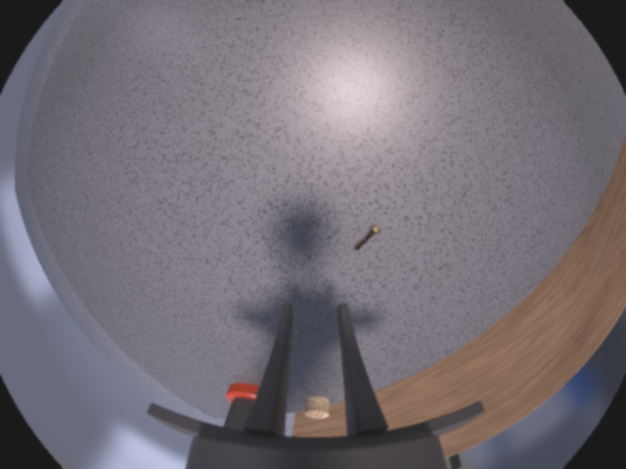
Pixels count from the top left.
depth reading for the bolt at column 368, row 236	15.1 centimetres
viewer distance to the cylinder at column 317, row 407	22.9 centimetres
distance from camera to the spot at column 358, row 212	15.0 centimetres
